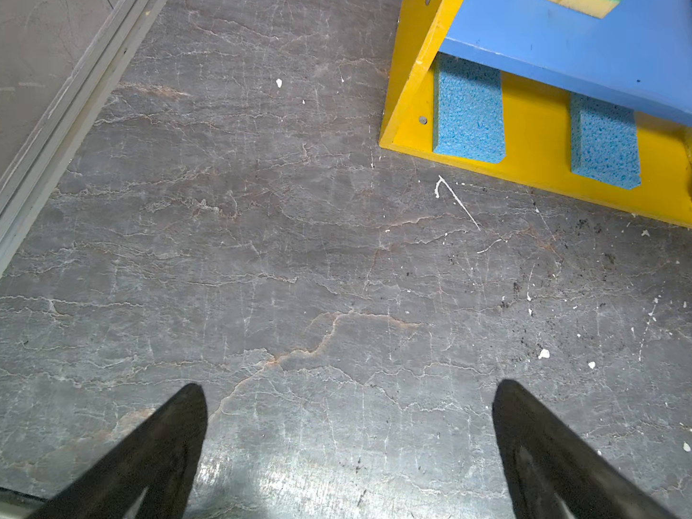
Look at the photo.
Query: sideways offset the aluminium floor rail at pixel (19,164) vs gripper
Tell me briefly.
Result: Roughly 34.0 cm left.
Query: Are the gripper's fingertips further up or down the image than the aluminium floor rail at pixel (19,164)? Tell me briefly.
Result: In the image, the gripper's fingertips appear further down.
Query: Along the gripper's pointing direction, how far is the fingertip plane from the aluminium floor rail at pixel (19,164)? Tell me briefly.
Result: That'd be 26.4 cm.
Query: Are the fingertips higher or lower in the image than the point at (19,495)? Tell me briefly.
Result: The fingertips are higher in the image.
